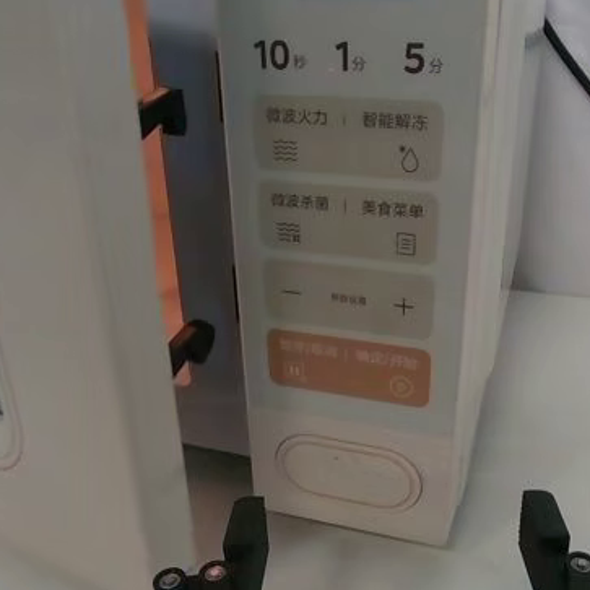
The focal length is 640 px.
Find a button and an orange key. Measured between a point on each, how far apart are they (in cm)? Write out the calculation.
Button: at (351, 475), depth: about 24.7 cm
Orange key: at (351, 366), depth: about 22.5 cm
Difference in the image plane: about 4.4 cm
Depth difference = 24.7 - 22.5 = 2.2 cm
Straight-line distance = sqrt(difference in the image plane^2 + depth difference^2) = sqrt(4.4^2 + 2.2^2) = 4.9 cm
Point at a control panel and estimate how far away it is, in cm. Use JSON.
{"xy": [351, 216], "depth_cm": 20.1}
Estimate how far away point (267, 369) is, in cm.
23.5
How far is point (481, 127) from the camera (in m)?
0.181
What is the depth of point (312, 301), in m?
0.218
